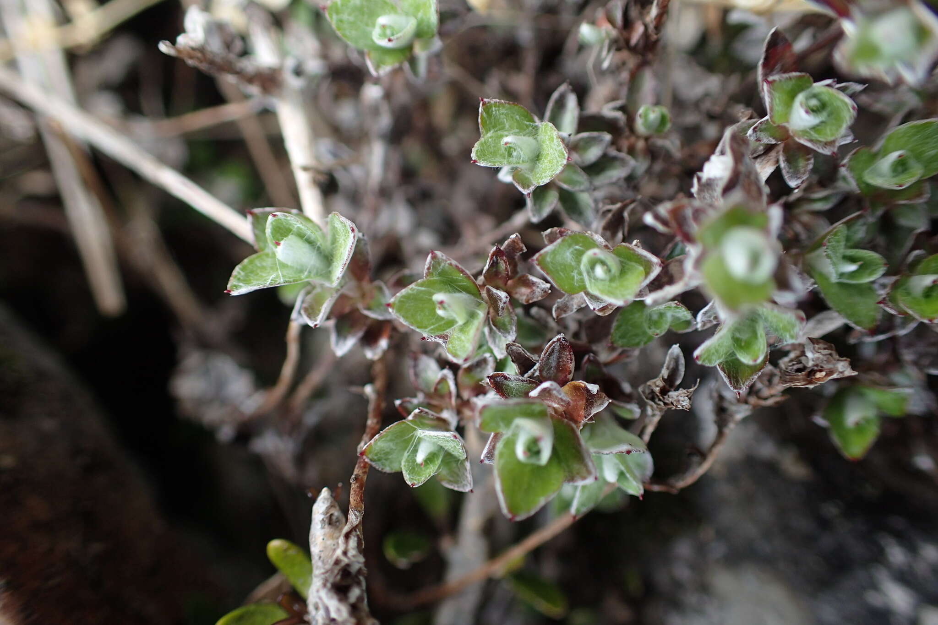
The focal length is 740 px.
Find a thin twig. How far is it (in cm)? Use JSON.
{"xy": [293, 117], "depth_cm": 6.8}
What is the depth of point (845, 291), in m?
0.05
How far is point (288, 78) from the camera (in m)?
0.07
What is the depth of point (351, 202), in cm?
7.5
